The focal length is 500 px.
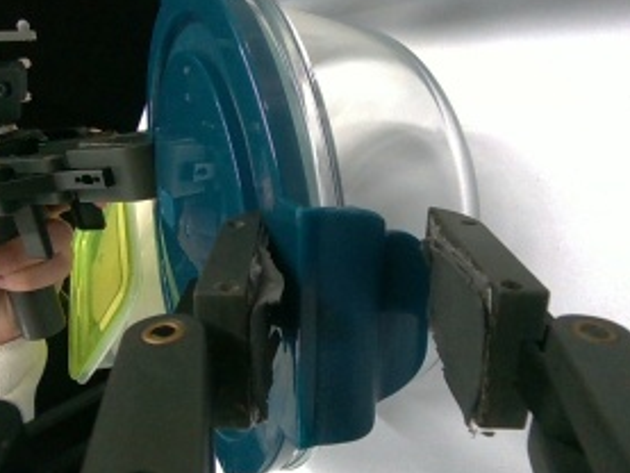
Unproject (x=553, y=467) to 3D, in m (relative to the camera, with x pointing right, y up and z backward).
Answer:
(0.031, -0.030, -0.065)

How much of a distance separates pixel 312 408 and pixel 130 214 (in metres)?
0.27

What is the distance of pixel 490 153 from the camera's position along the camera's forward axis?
0.18 m

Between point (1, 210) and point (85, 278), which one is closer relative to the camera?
point (1, 210)

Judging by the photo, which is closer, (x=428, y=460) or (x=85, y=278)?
(x=428, y=460)

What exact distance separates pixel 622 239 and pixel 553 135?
41 mm

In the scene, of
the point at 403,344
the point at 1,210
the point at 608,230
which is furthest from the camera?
the point at 1,210

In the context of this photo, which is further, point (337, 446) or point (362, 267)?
point (337, 446)

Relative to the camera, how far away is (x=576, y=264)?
14.5 centimetres

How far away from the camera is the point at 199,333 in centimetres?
6.7

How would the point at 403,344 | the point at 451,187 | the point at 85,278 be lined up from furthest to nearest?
the point at 85,278
the point at 451,187
the point at 403,344

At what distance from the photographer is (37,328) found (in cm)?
27.9

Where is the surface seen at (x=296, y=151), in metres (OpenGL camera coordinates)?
(-0.004, 0.017, -0.095)

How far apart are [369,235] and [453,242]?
1.5cm

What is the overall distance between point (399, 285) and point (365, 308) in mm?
15

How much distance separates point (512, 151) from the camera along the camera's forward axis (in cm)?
16.9

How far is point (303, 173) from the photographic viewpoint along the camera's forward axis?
9.4 centimetres

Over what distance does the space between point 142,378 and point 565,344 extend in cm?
5.5

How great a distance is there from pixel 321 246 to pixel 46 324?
0.837 feet

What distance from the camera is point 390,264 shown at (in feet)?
0.33

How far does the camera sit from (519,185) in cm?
16.5

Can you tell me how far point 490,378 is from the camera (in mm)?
75

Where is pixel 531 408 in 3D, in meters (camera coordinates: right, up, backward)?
(0.031, -0.025, -0.073)
